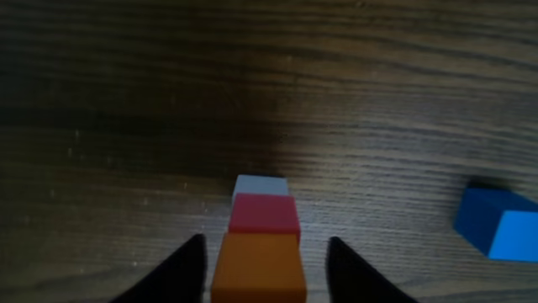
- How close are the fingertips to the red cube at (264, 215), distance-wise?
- 0.013 m.
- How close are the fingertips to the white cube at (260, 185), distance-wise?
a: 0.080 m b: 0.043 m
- b
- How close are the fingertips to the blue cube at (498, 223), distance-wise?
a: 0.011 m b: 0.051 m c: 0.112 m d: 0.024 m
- c
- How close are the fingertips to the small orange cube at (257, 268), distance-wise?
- 0.022 m.
